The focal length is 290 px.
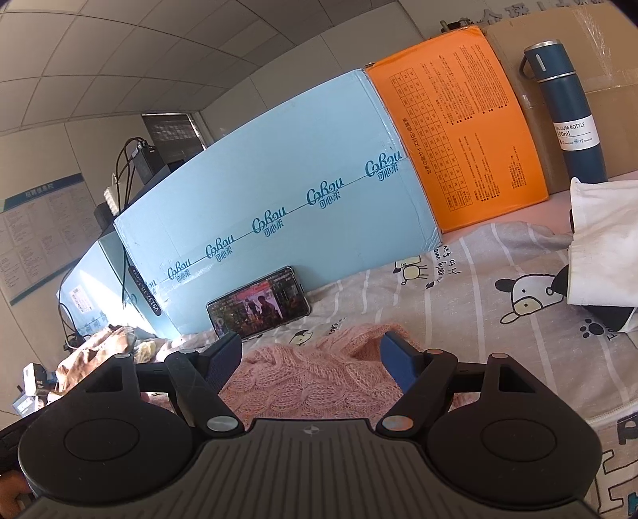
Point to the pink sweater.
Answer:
(315, 379)

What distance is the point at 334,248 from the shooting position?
0.412 m

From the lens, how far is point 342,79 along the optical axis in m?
0.335

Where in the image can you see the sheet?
[499,264]

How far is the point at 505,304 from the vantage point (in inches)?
8.05

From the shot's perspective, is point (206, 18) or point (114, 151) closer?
point (206, 18)

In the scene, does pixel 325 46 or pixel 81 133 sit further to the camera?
pixel 325 46

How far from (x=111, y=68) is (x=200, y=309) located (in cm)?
268.1

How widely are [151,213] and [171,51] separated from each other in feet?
9.078

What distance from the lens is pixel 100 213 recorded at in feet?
1.931

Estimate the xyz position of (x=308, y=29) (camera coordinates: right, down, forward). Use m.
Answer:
(-0.002, -2.974, 2.881)

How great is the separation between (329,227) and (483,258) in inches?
8.09

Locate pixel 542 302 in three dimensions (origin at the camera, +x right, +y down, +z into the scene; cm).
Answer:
(18.9, 2.9, 18.6)

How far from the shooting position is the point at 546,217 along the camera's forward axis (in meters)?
0.305

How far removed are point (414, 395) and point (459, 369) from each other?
0.087 feet

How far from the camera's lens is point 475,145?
35.7 cm

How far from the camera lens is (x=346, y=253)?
41.3cm

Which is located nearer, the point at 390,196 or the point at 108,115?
the point at 390,196

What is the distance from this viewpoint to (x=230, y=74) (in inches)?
130.67
